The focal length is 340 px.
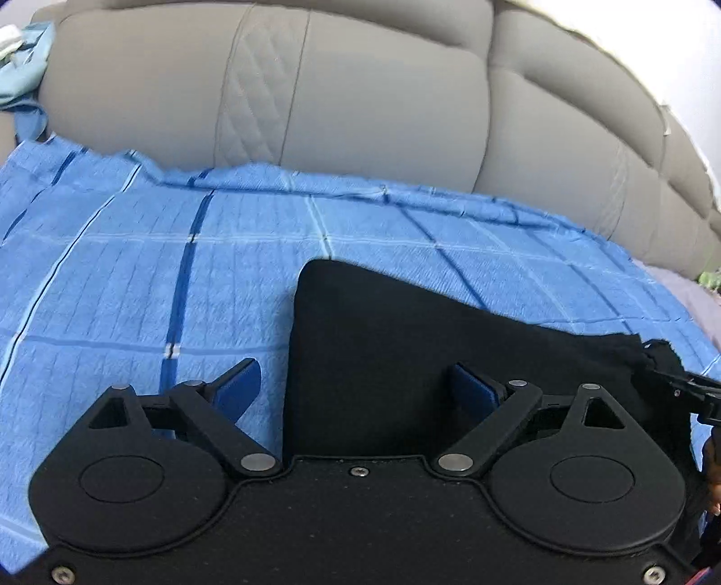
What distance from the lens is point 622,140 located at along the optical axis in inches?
20.77

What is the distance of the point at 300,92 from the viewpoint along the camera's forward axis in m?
0.34

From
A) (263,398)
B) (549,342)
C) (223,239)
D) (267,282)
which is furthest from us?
(223,239)

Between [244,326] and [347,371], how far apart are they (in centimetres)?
7.0

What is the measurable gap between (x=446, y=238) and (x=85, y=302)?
0.31 metres

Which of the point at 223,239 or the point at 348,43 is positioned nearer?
the point at 223,239

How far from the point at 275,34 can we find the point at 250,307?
336 mm

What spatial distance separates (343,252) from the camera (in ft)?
0.84

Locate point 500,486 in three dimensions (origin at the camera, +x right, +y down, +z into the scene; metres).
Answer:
(0.026, 0.037, 0.052)

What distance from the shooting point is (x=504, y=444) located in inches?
2.69

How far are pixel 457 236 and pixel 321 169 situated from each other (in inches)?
7.01

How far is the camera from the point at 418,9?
13.87 inches

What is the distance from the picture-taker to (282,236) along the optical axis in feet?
0.86

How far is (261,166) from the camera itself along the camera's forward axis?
1.185 ft

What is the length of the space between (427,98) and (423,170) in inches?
3.99

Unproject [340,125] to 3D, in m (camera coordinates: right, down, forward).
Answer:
(-0.026, -0.194, 0.371)

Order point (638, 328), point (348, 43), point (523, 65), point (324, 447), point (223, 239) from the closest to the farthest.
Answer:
point (324, 447) → point (223, 239) → point (638, 328) → point (348, 43) → point (523, 65)

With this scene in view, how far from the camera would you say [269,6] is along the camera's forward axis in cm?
30.8

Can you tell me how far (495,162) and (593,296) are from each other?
0.854 ft

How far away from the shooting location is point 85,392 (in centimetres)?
11.7

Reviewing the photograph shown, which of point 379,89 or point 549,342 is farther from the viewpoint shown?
point 379,89

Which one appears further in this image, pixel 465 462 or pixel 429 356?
pixel 429 356

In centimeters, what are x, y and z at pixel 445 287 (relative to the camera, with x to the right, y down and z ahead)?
(6.3, -0.1, 25.3)
